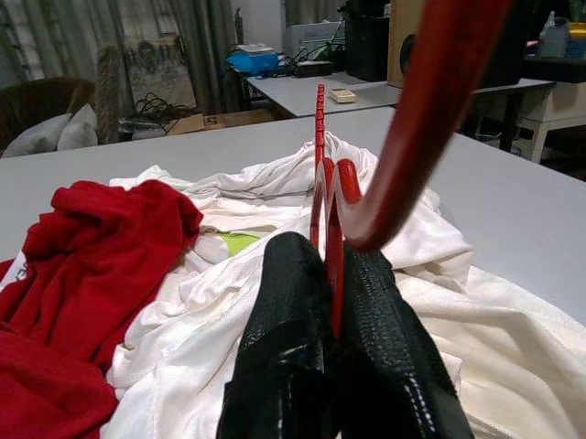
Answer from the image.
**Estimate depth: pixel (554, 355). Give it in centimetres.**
The depth is 18.0 centimetres.

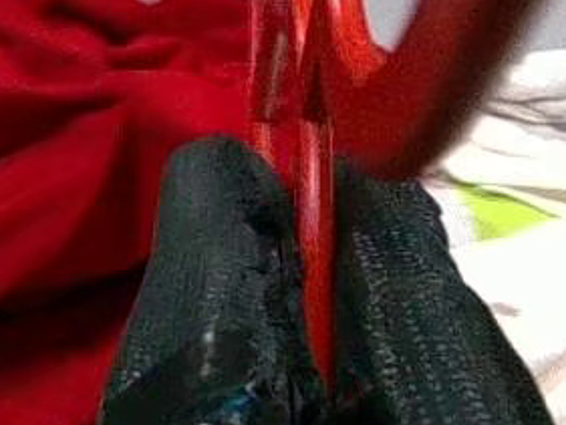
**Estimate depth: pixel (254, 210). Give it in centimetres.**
The depth is 7.4 centimetres.

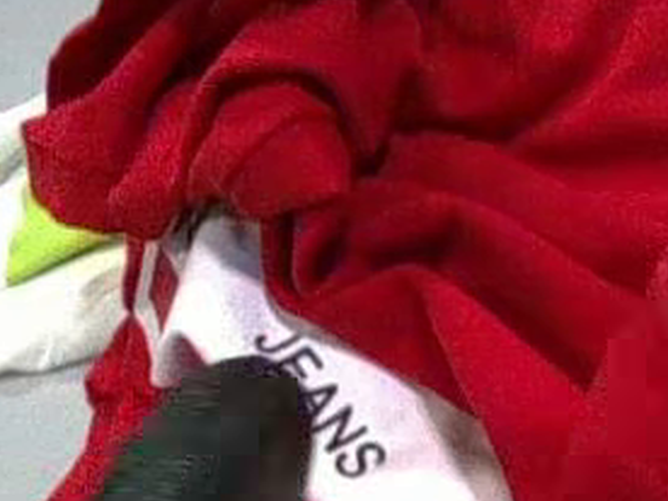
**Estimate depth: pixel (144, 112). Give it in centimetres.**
The depth is 17.9 centimetres.

